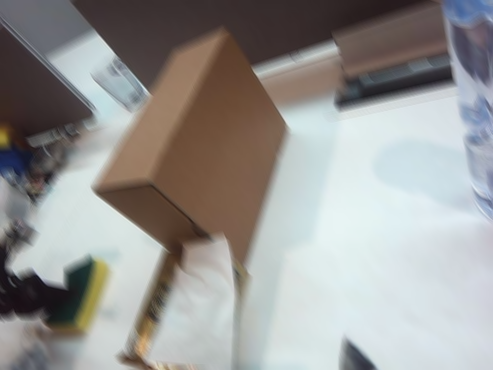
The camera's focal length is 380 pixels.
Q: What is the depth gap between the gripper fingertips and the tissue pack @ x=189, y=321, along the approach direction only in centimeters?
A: 19.5cm.
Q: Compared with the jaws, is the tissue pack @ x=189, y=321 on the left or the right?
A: Left.
